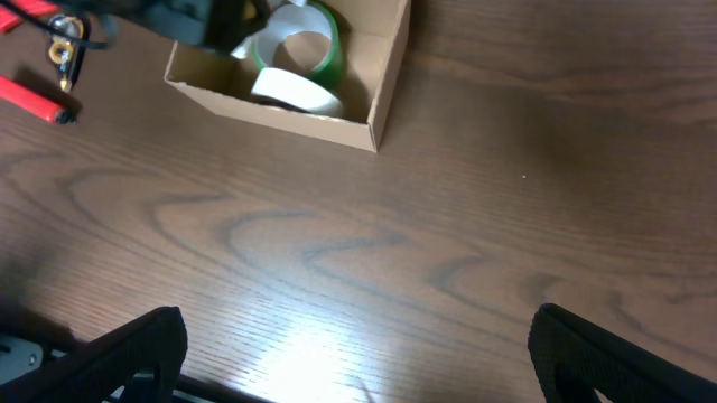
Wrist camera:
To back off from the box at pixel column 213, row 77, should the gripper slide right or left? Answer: right
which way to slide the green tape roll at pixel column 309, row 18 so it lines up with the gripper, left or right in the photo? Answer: right
